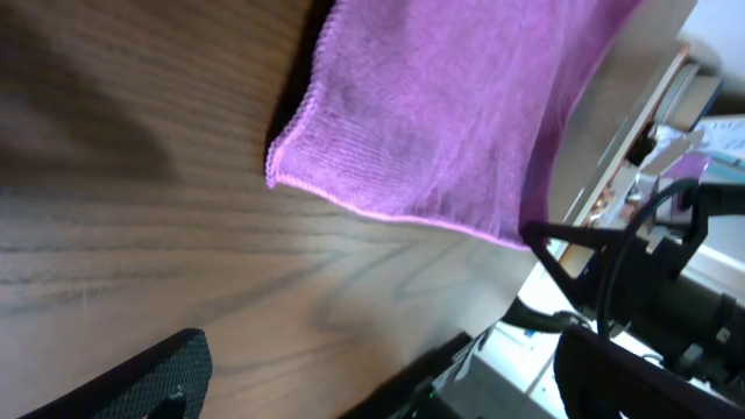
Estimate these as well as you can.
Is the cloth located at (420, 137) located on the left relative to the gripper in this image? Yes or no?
no

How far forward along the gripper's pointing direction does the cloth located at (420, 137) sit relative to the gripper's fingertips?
13.0 centimetres

